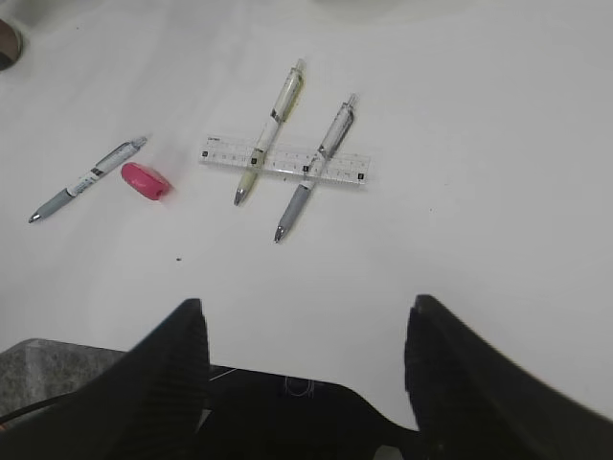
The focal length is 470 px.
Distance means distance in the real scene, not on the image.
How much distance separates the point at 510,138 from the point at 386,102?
107 millimetres

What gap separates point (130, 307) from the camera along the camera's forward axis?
446mm

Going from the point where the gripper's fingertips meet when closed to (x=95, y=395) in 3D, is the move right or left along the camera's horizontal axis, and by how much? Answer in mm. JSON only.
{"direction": "left", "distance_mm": 33}

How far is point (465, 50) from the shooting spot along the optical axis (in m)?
0.407

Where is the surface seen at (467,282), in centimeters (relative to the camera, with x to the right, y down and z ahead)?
(12.6, 5.6, 37.2)

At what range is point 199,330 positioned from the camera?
0.108m

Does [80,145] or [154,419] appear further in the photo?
[80,145]

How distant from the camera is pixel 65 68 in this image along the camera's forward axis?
0.521 metres

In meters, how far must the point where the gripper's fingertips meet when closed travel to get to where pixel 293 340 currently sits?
0.292

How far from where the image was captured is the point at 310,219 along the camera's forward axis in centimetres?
41.6

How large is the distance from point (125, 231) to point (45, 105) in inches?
7.19

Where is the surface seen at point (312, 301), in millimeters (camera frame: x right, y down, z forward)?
(4, 77, 402)

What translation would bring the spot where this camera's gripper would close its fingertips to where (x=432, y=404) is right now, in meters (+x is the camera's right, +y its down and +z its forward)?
(0.027, 0.015, -0.022)

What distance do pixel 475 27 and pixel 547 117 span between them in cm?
10.0

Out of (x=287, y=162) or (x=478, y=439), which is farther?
(x=287, y=162)

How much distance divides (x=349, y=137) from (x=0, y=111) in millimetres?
404

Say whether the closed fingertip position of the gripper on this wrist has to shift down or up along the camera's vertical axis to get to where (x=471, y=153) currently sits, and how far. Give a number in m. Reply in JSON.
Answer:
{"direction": "up", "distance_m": 0.073}

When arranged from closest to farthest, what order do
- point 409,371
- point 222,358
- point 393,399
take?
point 409,371
point 393,399
point 222,358

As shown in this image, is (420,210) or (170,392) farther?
(420,210)

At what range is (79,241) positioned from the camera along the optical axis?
475mm

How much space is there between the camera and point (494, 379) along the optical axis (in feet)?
0.262

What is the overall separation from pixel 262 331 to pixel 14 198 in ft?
1.031

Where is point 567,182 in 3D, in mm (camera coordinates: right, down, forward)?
(200, -22, 366)

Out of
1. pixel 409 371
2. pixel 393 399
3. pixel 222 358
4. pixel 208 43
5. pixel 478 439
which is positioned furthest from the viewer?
pixel 208 43

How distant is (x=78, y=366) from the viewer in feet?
4.316

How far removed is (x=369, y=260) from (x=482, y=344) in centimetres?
30.6

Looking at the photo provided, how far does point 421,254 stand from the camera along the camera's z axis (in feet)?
1.264
